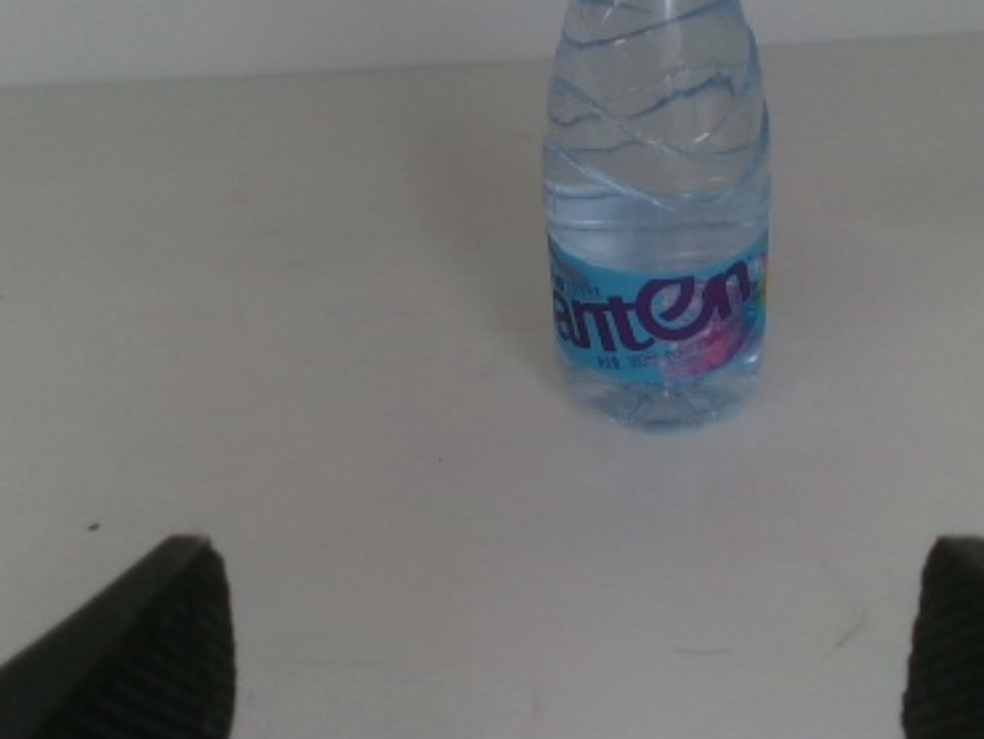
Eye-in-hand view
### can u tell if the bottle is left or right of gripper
Right.

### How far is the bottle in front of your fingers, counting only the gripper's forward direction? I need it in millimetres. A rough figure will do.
207mm.

